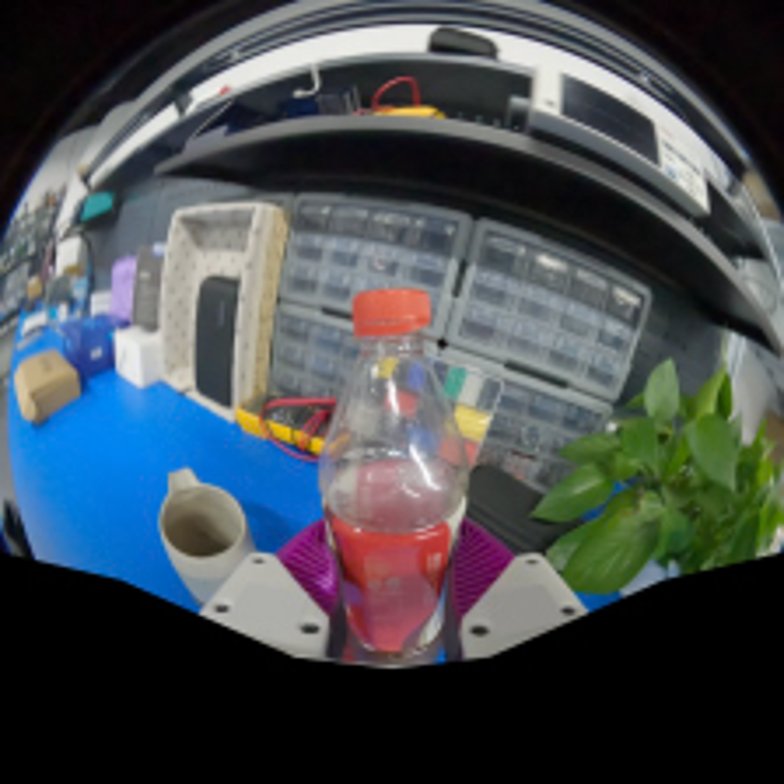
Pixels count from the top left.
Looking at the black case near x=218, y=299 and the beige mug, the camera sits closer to the beige mug.
